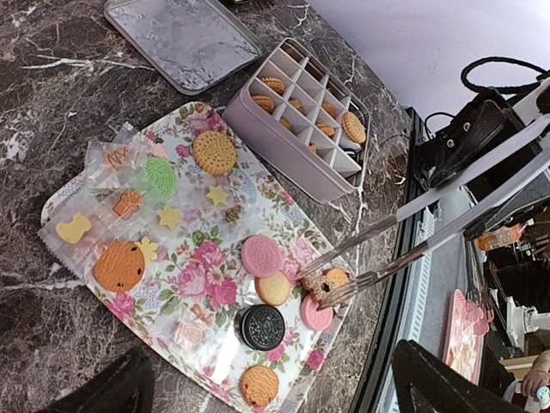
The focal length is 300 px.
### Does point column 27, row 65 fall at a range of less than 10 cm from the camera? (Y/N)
N

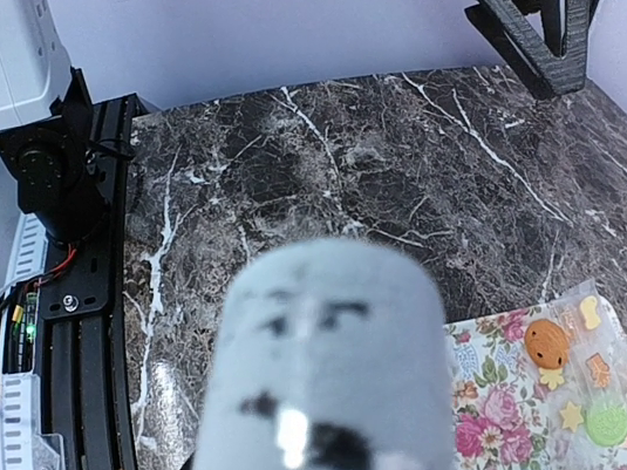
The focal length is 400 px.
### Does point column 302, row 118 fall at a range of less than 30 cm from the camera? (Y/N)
N

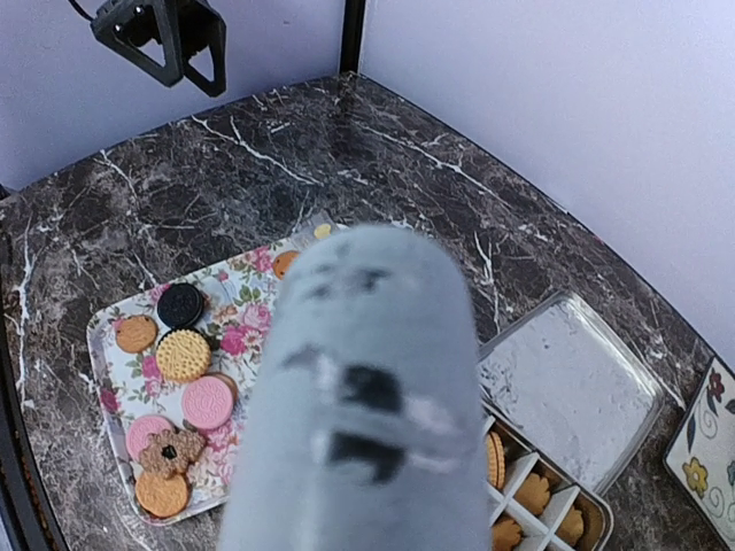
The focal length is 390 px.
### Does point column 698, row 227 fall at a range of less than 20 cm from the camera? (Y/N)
N

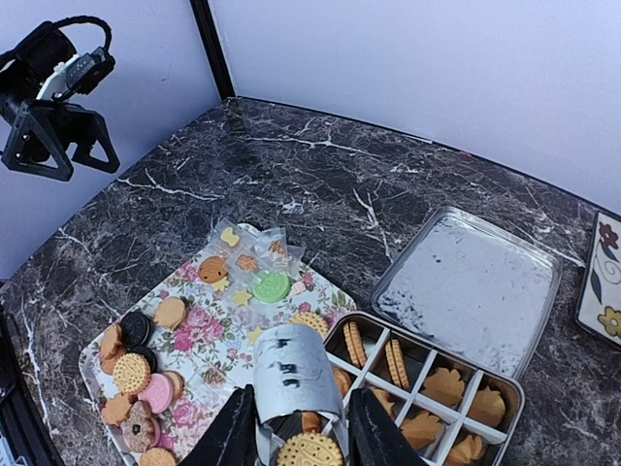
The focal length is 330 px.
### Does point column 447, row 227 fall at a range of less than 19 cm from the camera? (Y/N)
N

